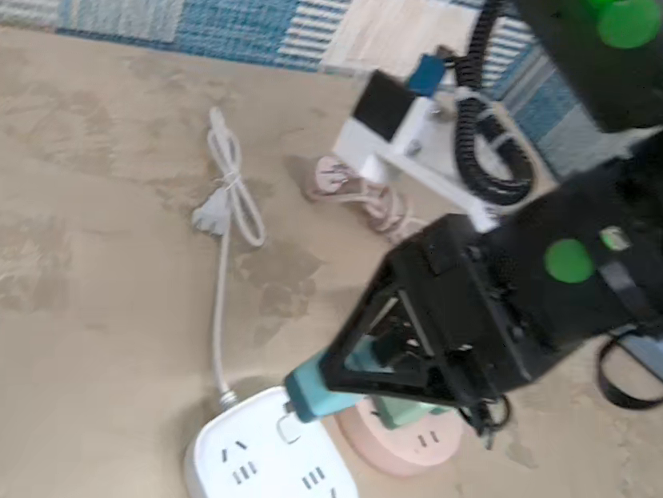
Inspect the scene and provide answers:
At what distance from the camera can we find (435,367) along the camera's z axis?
23.9 cm

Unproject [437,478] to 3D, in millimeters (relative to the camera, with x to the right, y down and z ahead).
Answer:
(76, 167, 448)

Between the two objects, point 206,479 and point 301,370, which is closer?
point 301,370

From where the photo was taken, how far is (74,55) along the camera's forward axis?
0.499 meters

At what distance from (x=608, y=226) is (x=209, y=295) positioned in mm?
296

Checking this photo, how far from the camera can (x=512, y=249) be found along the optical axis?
233 millimetres

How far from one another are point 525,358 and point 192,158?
372mm

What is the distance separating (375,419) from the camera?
41.1cm

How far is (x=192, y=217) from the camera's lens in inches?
18.30

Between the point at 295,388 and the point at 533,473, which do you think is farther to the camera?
the point at 533,473

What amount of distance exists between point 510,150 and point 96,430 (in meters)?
0.284

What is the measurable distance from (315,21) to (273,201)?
0.266 meters

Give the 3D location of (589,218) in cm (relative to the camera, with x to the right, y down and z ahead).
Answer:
(9.1, -1.1, 21.8)

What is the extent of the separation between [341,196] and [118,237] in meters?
0.224

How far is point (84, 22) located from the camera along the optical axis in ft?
1.751

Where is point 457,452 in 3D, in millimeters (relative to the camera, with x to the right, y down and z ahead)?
(96, 155, 472)

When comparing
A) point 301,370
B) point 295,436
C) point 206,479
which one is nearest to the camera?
point 301,370

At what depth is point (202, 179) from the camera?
1.623 ft

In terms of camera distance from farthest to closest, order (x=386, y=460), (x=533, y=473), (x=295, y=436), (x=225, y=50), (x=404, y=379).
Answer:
(x=225, y=50) → (x=533, y=473) → (x=386, y=460) → (x=295, y=436) → (x=404, y=379)

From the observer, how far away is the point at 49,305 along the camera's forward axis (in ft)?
1.165

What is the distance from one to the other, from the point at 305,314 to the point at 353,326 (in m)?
0.201

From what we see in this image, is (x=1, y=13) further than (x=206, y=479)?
Yes

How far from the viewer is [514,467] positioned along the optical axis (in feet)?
1.626
